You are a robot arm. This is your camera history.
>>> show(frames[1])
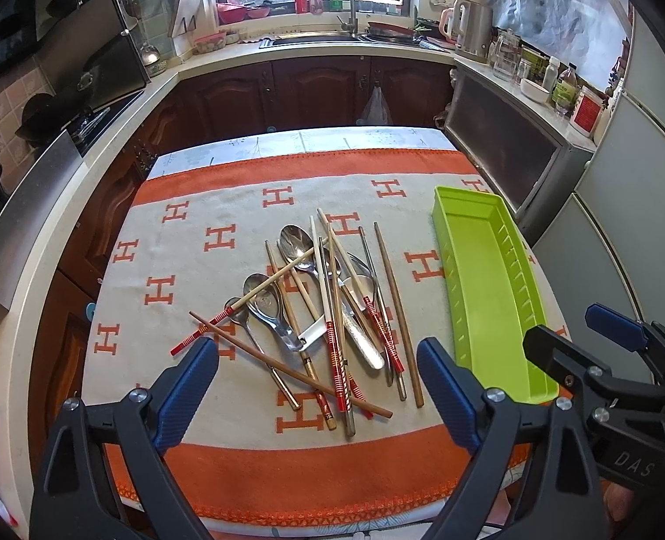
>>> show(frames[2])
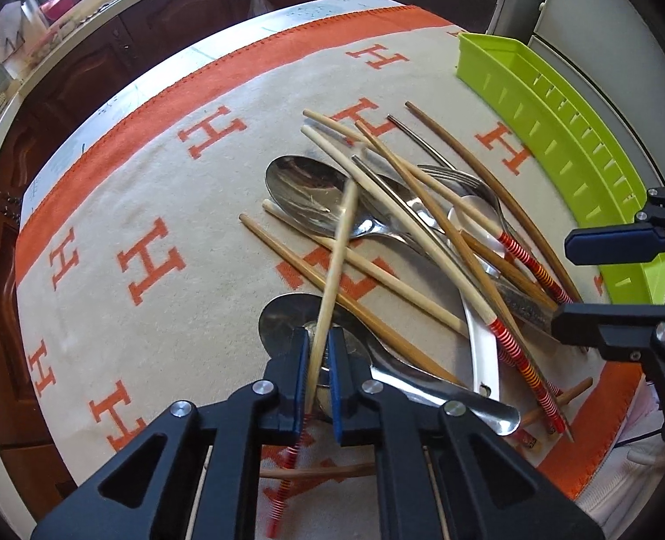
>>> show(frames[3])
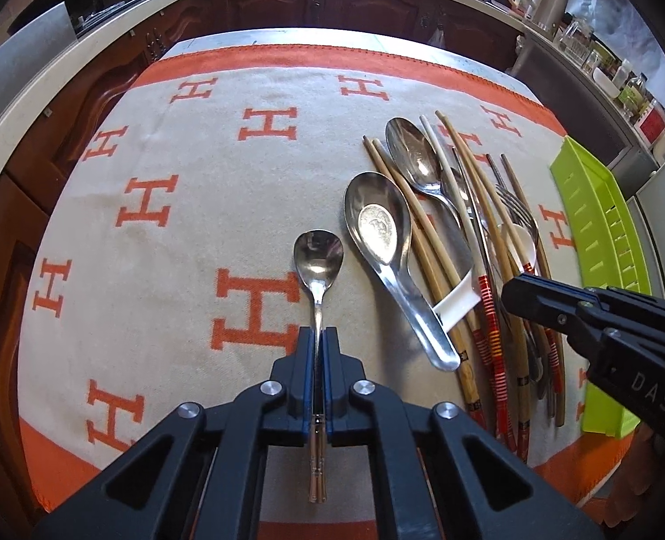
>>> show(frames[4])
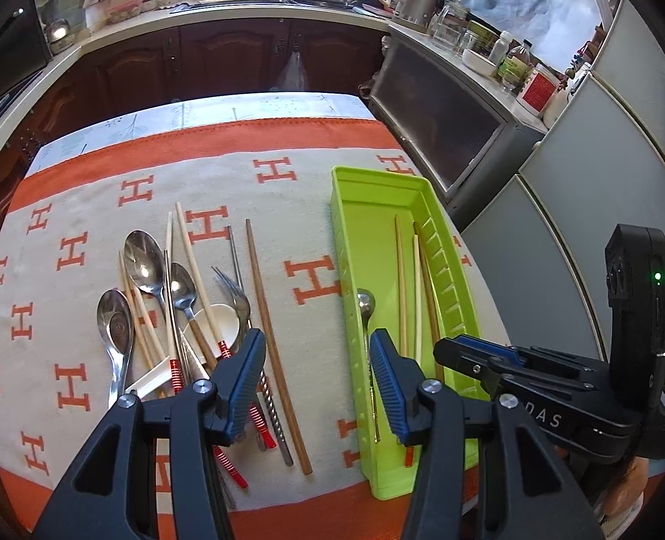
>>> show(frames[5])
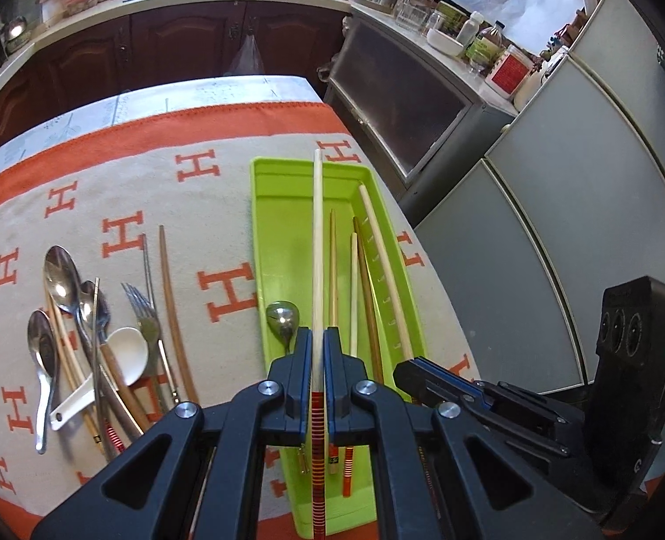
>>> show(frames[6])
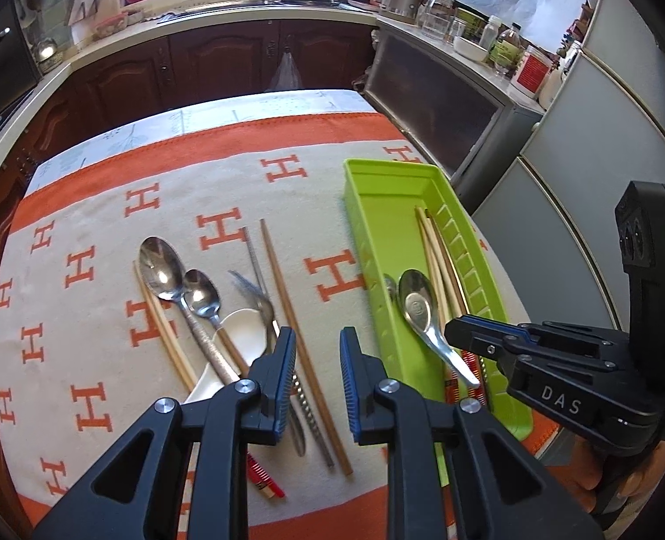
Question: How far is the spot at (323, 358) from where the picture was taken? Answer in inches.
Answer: 8.3

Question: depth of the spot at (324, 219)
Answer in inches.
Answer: 10.8

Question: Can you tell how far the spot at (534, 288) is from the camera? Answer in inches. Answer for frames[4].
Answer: 20.0

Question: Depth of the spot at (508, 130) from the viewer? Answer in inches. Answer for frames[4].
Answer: 18.4

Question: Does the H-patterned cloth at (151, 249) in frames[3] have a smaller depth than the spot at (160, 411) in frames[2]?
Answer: no

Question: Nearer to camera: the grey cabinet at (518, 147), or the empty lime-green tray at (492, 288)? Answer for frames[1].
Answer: empty lime-green tray

